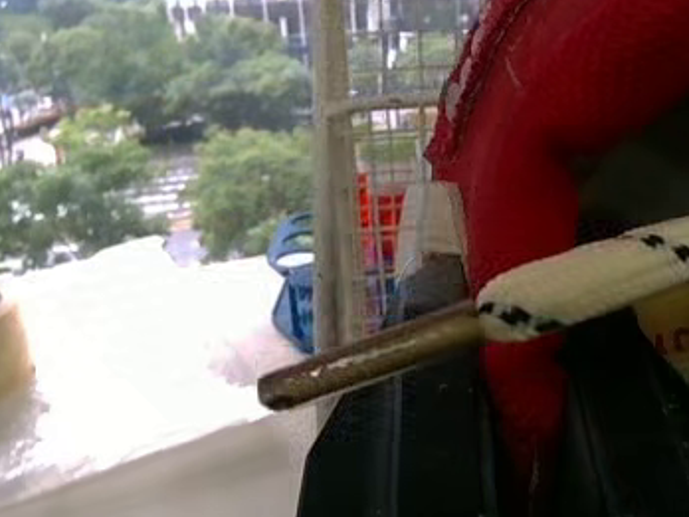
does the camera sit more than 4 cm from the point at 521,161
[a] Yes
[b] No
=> a
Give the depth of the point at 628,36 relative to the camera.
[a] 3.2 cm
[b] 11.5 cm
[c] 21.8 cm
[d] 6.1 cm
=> d
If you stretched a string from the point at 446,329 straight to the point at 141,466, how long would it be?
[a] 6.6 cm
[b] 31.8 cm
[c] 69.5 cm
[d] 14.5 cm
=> b
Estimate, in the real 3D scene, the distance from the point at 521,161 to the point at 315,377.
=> 2.6 cm
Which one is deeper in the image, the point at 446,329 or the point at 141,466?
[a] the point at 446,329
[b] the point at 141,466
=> b
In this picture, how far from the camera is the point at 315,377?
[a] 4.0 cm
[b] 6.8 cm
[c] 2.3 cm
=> b
